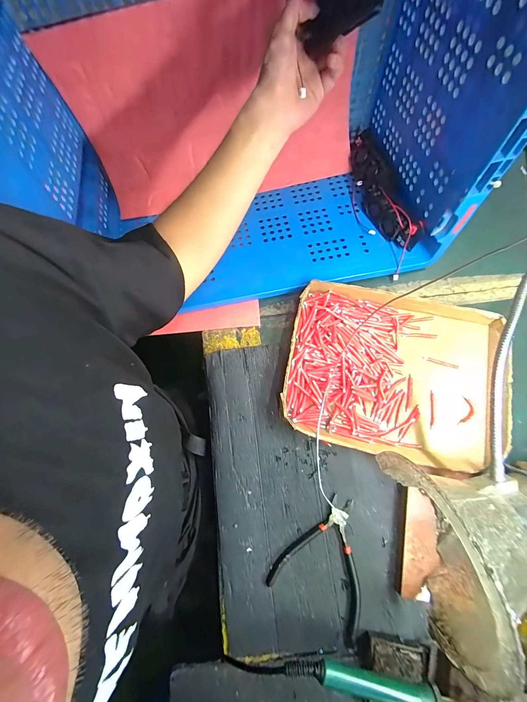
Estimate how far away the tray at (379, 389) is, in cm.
46.3
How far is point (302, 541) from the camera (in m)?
0.398
